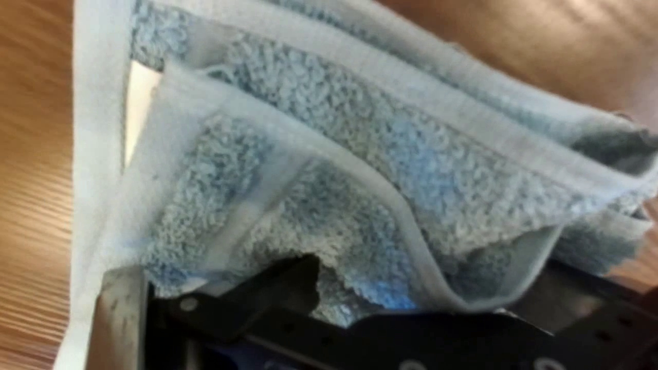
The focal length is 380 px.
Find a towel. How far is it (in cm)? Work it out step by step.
Location: (341, 144)
Edge pixels: (116, 183), (614, 115)
Span in the image = √((614 − 116)² + (183 − 115)²) = 503 px
True span ≈ 14.4 cm
Distance from the camera = focal length × true span / span in the image = 380 × 14.4 / 503 = 10.9 cm
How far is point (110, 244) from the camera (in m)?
0.118
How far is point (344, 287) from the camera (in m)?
0.128
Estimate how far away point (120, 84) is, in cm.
10.4
